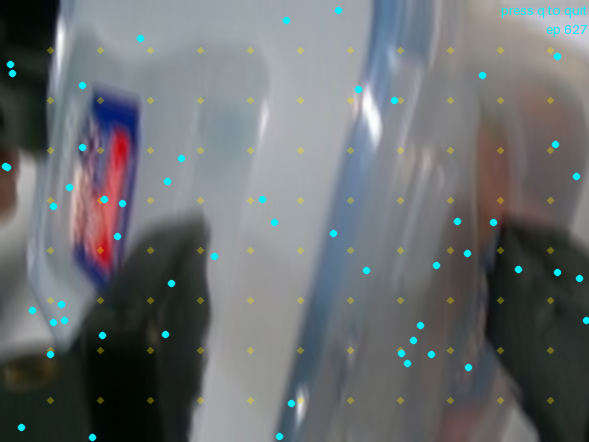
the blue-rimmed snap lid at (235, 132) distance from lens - 118 mm.
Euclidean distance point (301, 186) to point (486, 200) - 32 mm.
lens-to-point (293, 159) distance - 95 mm.
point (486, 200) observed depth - 99 mm.
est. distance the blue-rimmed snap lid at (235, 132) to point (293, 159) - 27 mm.
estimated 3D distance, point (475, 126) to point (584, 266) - 25 mm.
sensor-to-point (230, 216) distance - 115 mm.
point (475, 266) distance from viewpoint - 99 mm.
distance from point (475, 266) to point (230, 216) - 46 mm.
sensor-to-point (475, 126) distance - 88 mm.
